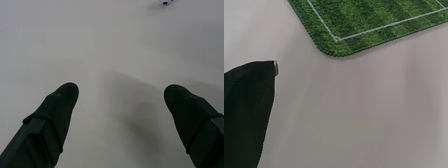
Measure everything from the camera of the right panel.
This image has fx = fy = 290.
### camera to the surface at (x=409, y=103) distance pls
Looking through the camera, the surface at (x=409, y=103) is about 17.1 cm away.

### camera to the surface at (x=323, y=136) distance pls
Looking through the camera, the surface at (x=323, y=136) is about 15.5 cm away.

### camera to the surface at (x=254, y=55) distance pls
Looking through the camera, the surface at (x=254, y=55) is about 18.2 cm away.

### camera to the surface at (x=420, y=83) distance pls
Looking through the camera, the surface at (x=420, y=83) is about 18.0 cm away.

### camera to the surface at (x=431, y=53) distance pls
Looking through the camera, the surface at (x=431, y=53) is about 19.7 cm away.

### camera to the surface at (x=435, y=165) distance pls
Looking through the camera, the surface at (x=435, y=165) is about 14.9 cm away.

